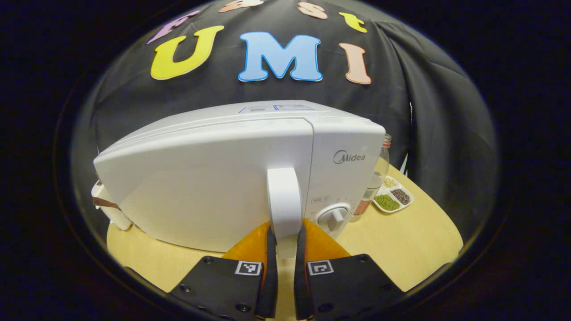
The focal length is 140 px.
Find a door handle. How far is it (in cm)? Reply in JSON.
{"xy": [284, 201], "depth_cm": 8.9}
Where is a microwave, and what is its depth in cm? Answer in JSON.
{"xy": [250, 178], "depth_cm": 10.5}
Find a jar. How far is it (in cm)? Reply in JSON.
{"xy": [376, 177], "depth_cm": 21.0}
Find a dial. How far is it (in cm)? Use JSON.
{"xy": [333, 217], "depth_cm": 14.0}
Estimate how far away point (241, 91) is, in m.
0.480
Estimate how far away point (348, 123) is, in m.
0.104
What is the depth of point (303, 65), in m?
0.481
